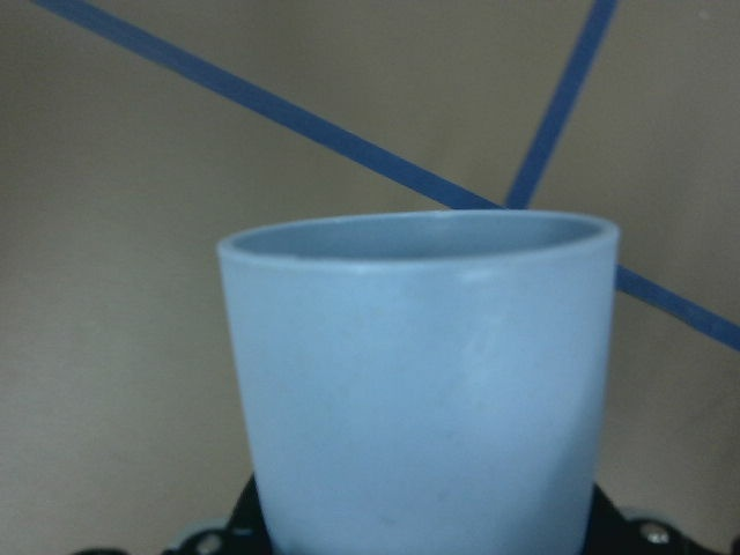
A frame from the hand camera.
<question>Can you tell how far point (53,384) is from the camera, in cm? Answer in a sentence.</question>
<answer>The distance from the camera to point (53,384) comes out to 22.6 cm.</answer>
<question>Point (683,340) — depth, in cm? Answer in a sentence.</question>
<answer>The depth of point (683,340) is 24.7 cm.</answer>
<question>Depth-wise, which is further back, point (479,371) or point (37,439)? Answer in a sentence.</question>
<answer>Of point (479,371) and point (37,439), the one farther from the camera is point (37,439).</answer>
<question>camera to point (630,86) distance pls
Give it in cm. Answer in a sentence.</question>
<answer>As far as I can tell, point (630,86) is 24.8 cm from the camera.</answer>
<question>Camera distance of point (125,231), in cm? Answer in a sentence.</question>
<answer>As far as I can tell, point (125,231) is 23.0 cm from the camera.</answer>
